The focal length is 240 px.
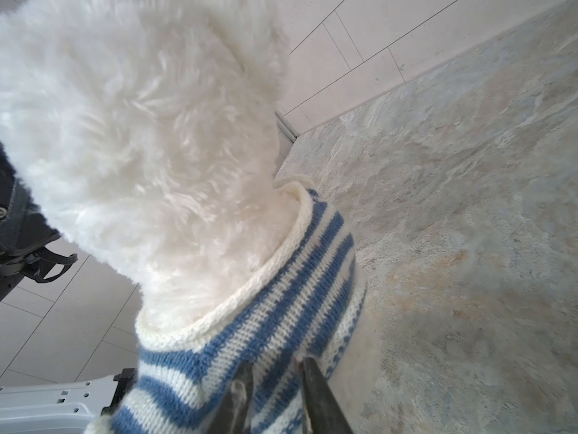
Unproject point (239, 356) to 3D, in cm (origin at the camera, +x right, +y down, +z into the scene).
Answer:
(-1.9, 4.8, 8.6)

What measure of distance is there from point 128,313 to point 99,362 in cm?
12.9

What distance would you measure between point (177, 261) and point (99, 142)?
1.72 inches

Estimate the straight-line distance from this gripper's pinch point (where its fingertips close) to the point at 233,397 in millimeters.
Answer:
25

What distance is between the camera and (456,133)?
38.7cm

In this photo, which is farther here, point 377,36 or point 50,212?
point 377,36

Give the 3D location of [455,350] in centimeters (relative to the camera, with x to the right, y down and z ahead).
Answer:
(15.6, 11.9, 23.3)

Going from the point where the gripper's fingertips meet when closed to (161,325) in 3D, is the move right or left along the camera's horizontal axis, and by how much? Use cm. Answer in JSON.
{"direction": "left", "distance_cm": 4.5}

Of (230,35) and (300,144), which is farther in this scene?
(300,144)

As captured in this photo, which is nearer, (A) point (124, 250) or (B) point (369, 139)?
(A) point (124, 250)

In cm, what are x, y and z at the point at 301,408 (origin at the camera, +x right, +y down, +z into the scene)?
(0.5, 6.6, 8.6)

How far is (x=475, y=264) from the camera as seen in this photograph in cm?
26.7

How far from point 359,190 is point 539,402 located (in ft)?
1.096

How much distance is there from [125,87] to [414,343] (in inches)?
12.08

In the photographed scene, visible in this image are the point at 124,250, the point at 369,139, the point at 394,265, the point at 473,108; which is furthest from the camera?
the point at 369,139

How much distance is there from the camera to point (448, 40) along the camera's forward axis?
0.513 metres

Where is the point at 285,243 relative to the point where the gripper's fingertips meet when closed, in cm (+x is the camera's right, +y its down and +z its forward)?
(0.6, -4.6, 0.8)

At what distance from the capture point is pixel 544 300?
0.711 ft

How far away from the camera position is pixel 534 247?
0.797 feet

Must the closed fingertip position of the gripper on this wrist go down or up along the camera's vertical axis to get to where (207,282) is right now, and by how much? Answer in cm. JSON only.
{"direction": "up", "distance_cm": 3.3}

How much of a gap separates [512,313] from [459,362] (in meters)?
0.061

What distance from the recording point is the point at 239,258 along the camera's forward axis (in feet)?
0.300

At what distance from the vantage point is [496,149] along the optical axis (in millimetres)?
329

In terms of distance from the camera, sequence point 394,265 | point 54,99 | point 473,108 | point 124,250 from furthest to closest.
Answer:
point 473,108 → point 394,265 → point 124,250 → point 54,99

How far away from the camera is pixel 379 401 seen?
248mm

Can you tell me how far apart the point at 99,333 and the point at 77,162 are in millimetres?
720

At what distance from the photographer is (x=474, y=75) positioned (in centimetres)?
43.5
